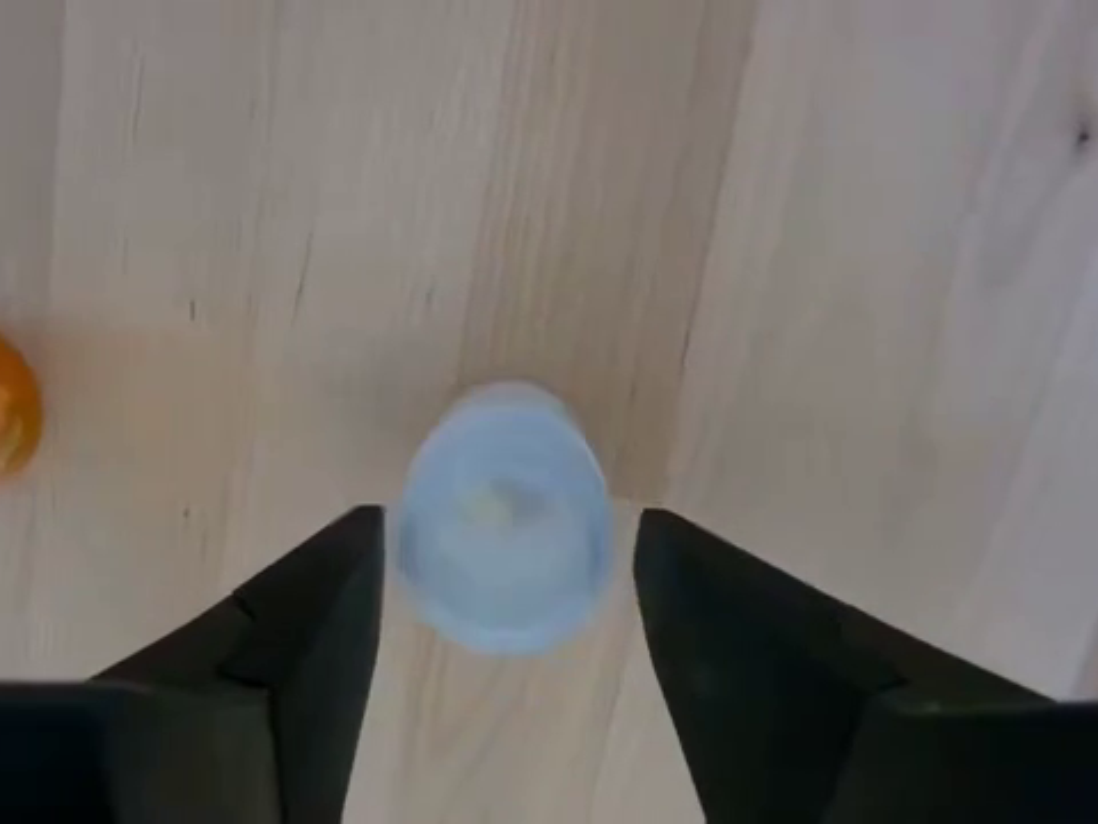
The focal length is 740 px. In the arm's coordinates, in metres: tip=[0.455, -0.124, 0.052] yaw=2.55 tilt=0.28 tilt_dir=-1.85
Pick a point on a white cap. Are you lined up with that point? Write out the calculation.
White cap: pixel (502, 527)
Where the gripper would land: (514, 549)
Gap right in the picture ≈ -0.001 m
Gap up in the picture ≈ 0.004 m
Picture right, in the arm's axes = (cos(yaw), sin(yaw)) = (cos(2.55), sin(2.55)) = (-0.830, 0.558)
Picture up, in the arm's axes = (-sin(yaw), cos(yaw)) = (-0.558, -0.830)
Move = gap right × picture right + gap up × picture up = -0.001 × (-0.830, 0.558) + 0.004 × (-0.558, -0.830) = (-0.001, -0.004) m
Goal = tip + move = (0.455, -0.124) + (-0.001, -0.004) = (0.454, -0.128) m
Length of the move = √((-0.001)² + (-0.004)²) = 0.004 m
Lined up (within 0.02 m)? 0.004 < 0.02, so yes
